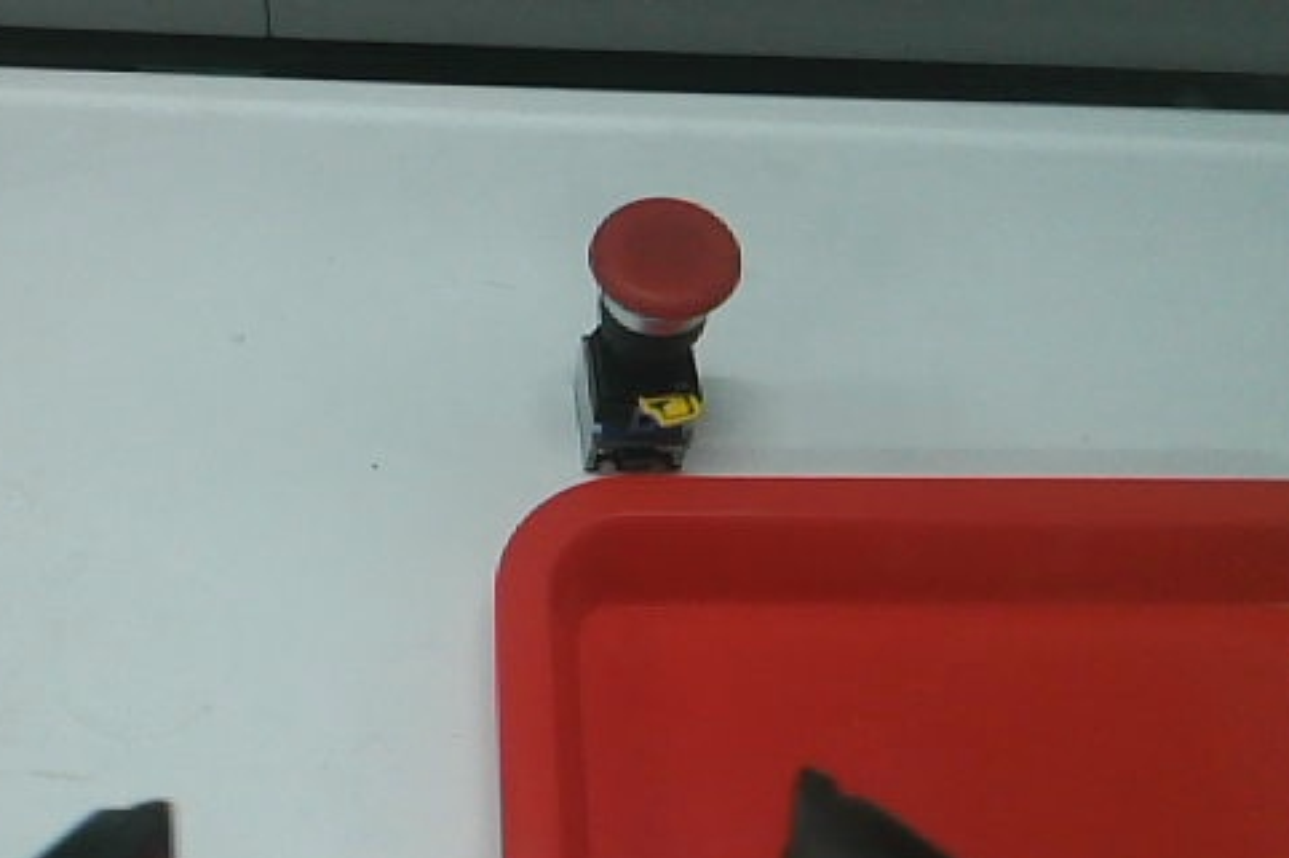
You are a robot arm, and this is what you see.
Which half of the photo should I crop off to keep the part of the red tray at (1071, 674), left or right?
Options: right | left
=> left
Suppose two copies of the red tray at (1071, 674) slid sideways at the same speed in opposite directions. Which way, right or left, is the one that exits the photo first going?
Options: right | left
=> right
